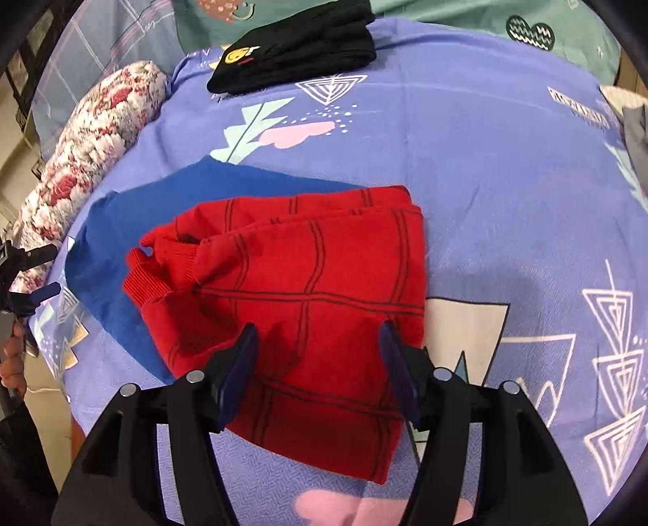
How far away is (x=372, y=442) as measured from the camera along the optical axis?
8.9 centimetres

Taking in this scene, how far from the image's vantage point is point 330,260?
0.14 meters

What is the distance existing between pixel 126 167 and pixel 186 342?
510 mm

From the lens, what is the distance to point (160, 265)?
15.8 cm

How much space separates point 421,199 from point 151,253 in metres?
0.23

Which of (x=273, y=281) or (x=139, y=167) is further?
(x=139, y=167)

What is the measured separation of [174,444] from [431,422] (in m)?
0.07

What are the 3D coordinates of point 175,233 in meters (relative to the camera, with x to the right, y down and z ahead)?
(-0.109, -0.023, 0.163)

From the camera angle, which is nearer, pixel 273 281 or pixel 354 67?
pixel 273 281

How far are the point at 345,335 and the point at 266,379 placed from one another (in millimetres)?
45

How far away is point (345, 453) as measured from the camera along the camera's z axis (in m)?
0.09

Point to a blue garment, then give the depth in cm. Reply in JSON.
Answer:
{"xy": [121, 226], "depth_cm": 23.5}

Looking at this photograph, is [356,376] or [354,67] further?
[354,67]

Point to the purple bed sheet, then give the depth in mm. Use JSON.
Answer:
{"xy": [486, 182], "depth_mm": 170}

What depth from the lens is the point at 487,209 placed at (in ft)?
0.52

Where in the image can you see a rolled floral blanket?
(93, 142)

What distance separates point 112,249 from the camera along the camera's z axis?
220mm

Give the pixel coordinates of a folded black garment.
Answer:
(300, 44)

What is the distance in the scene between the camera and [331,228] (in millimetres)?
143

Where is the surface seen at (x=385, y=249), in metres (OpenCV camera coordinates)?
(0.036, -0.009, 0.135)

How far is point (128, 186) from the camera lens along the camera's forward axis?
0.34m
